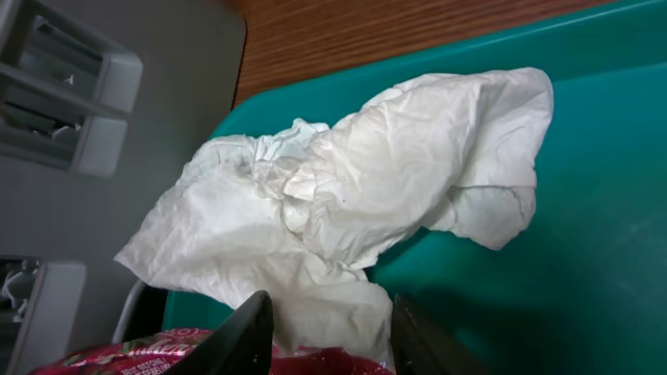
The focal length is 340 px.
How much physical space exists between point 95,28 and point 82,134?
0.047 meters

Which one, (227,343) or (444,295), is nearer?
(227,343)

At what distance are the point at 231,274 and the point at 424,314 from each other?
7.2cm

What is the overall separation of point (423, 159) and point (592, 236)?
54 mm

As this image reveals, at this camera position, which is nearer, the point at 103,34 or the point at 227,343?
the point at 227,343

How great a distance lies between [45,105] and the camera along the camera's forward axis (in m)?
0.136

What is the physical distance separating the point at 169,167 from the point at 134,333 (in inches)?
3.14

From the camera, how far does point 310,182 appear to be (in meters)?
0.121

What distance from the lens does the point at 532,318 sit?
0.330 ft

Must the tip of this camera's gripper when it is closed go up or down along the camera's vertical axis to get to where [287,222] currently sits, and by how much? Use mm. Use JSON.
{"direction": "up", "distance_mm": 21}

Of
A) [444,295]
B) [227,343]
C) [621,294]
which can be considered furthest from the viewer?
[444,295]

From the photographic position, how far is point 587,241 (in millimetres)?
99

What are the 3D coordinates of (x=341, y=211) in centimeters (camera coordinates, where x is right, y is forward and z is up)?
(0.4, 11.0, -0.8)

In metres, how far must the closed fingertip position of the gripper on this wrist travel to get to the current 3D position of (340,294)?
0.018

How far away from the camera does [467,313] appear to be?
110mm

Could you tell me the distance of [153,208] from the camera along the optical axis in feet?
0.523

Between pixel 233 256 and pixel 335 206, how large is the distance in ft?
0.158

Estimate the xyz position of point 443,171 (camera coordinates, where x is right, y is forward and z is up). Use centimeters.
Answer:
(3.4, 10.2, 0.4)

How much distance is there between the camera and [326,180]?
11.6cm

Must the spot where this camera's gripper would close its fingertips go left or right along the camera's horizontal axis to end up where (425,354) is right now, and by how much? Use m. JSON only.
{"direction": "right", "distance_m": 0.018}

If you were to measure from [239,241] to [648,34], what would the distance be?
5.94 inches

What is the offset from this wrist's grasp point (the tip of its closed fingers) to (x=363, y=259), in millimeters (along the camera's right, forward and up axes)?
(11, 14, 11)

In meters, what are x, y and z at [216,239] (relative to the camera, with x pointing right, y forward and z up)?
(-0.047, 0.138, -0.022)

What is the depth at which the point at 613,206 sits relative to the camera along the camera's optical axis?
0.098m

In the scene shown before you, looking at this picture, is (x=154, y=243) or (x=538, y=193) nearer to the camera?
(x=538, y=193)

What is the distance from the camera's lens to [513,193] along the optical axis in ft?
0.348

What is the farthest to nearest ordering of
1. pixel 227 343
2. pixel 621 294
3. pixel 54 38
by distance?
pixel 54 38 > pixel 621 294 > pixel 227 343
